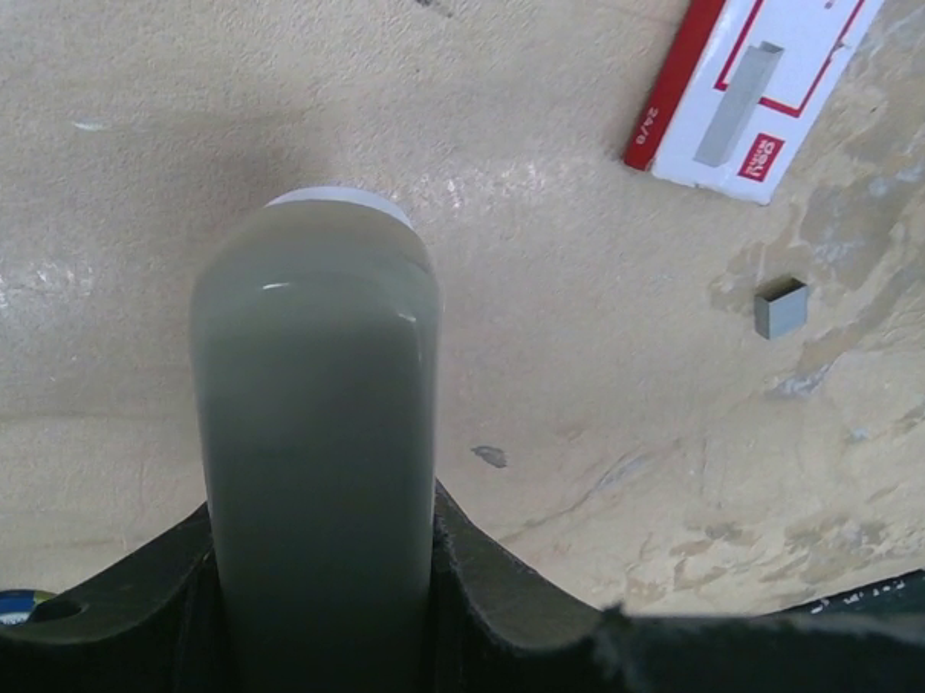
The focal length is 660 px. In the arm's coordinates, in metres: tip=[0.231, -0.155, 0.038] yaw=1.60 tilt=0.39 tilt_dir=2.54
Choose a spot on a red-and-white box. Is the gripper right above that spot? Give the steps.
Red-and-white box: at (760, 52)
Going straight down, the gripper lands at: (318, 404)
Offset right in the image: about 0.095 m
Offset up in the image: about 0.086 m
Image right, in the arm's axes = (cos(yaw), sin(yaw)) = (cos(1.60), sin(1.60)) = (-0.029, 1.000)
Image up, in the arm's axes = (-sin(yaw), cos(yaw)) = (-1.000, -0.029)
Move = offset right * image right + offset up * image up = 0.095 * (-0.029, 1.000) + 0.086 * (-1.000, -0.029) = (-0.089, 0.093) m
Goal = tip + move = (0.231, -0.155) + (-0.089, 0.093) = (0.142, -0.062) m
Length of the move = sqrt((-0.089)^2 + 0.093^2) = 0.129 m
Lined up (within 0.02 m)? 0.129 >= 0.02, so no
